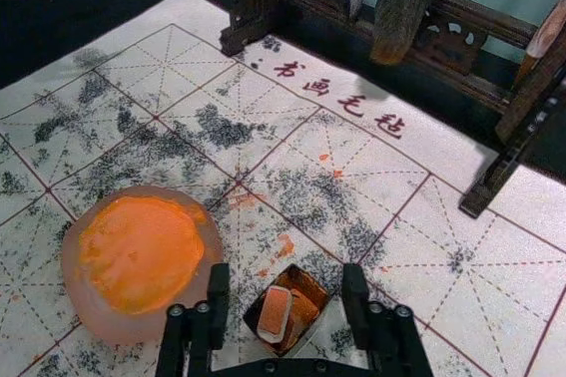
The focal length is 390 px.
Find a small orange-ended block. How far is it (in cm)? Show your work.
Position in the image: (276, 315)
Opposite edges: (267, 342), (283, 287)
Span in the image = √((283 − 267)² + (342 − 287)²) = 57 px
Actual span ≈ 2.3 cm
Distance = focal length × actual span ÷ span in the image = 390 × 2.3 ÷ 57 = 15.7 cm
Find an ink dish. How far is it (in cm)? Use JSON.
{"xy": [82, 285], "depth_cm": 22.7}
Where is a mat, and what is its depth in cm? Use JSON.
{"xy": [470, 298], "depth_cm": 22.9}
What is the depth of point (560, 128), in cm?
30.7
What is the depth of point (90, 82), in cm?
36.2
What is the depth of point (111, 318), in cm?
21.6
